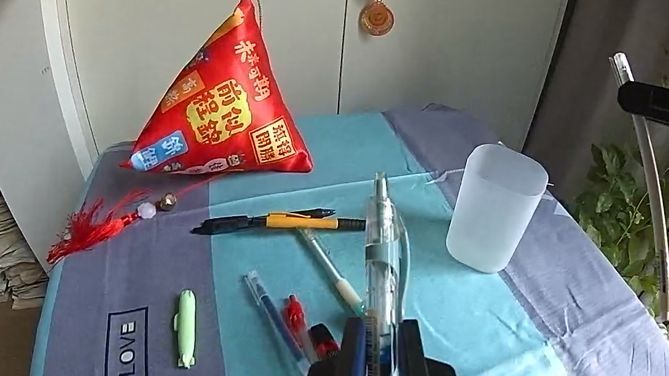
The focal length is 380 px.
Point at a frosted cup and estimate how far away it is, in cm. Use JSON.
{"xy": [492, 215], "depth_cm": 30.4}
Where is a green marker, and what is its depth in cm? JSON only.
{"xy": [186, 329], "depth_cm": 25.2}
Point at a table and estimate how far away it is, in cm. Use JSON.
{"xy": [445, 325], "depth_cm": 29.9}
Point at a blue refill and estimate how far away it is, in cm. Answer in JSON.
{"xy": [274, 313], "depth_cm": 27.7}
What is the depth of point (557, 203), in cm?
44.4
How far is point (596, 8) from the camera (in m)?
0.707
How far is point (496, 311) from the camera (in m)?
0.315
